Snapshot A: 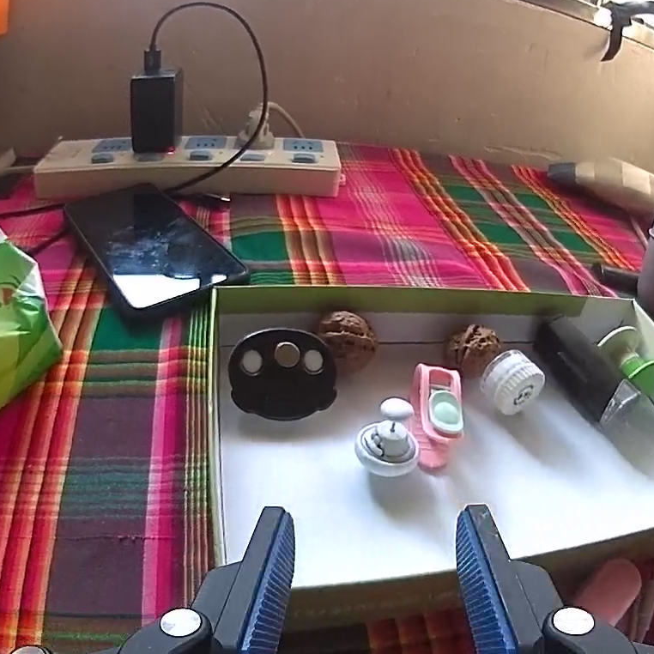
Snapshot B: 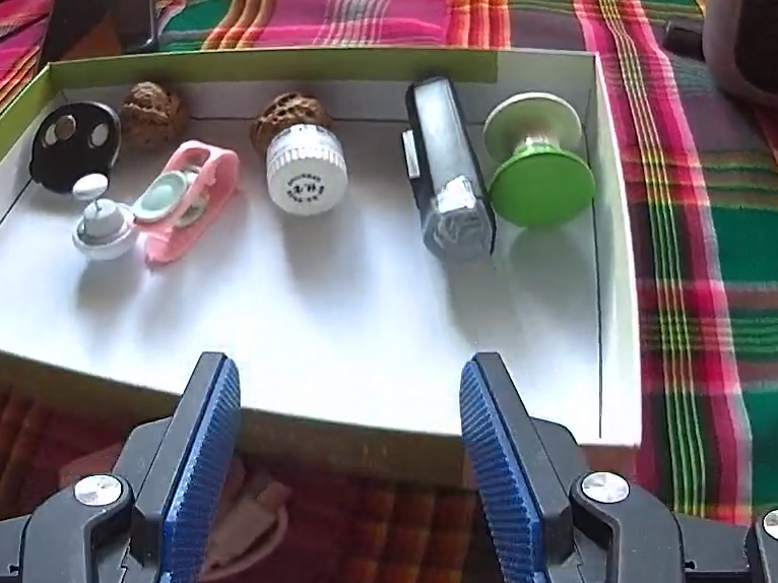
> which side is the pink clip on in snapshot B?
Left
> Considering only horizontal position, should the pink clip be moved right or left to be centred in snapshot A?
Left
